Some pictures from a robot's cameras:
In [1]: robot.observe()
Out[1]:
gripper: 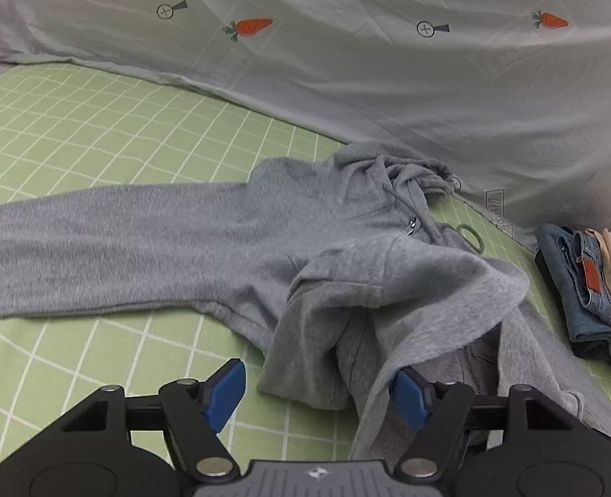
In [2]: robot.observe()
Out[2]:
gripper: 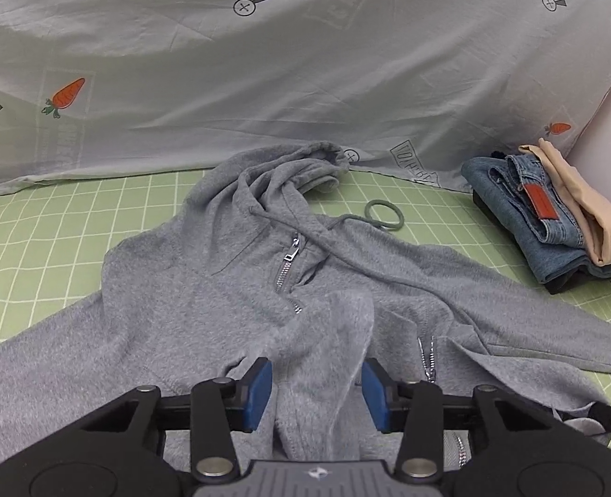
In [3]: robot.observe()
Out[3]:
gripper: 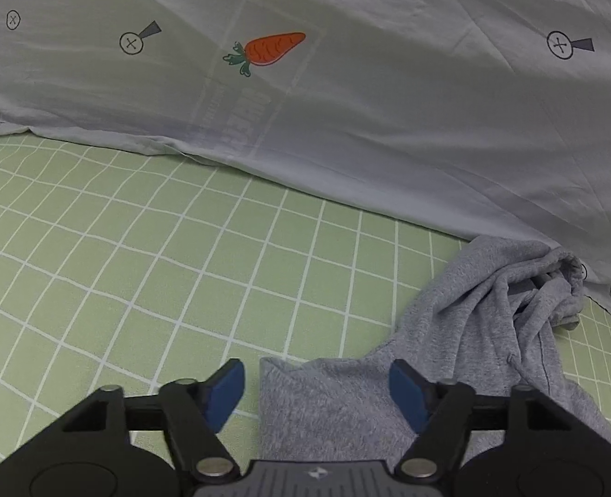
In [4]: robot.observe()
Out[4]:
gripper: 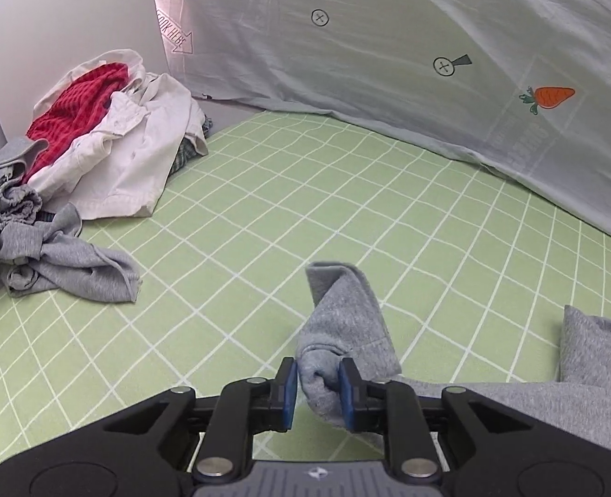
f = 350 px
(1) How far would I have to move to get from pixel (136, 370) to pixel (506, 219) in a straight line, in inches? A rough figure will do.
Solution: Approx. 15 inches.
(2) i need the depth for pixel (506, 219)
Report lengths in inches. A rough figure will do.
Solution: Approx. 13 inches.
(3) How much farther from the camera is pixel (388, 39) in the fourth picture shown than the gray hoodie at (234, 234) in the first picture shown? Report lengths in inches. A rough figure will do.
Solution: 3 inches.
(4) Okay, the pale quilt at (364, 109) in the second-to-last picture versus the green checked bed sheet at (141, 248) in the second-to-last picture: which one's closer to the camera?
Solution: The green checked bed sheet.
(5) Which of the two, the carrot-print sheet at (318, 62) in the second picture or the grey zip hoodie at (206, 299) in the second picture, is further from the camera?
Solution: The carrot-print sheet.
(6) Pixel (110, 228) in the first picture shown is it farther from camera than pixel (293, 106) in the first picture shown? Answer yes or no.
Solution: No.
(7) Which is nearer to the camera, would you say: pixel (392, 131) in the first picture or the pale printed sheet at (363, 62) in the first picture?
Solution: The pale printed sheet at (363, 62) in the first picture.
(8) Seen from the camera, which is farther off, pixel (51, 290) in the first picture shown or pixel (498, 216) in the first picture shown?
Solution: Pixel (498, 216) in the first picture shown.
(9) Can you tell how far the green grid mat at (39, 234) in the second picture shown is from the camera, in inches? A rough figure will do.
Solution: Approx. 13 inches.
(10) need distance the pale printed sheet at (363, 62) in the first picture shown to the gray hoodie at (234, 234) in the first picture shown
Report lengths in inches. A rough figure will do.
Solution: Approx. 15 inches.
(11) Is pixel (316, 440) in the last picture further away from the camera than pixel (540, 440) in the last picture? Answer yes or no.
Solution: Yes.
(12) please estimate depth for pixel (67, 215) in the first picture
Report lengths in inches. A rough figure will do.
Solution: Approx. 10 inches.
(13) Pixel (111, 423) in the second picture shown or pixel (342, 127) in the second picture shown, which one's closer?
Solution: Pixel (111, 423) in the second picture shown.
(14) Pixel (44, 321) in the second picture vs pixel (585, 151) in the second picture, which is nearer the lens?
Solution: Pixel (44, 321) in the second picture.
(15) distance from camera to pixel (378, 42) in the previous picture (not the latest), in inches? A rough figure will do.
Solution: Approx. 10 inches.
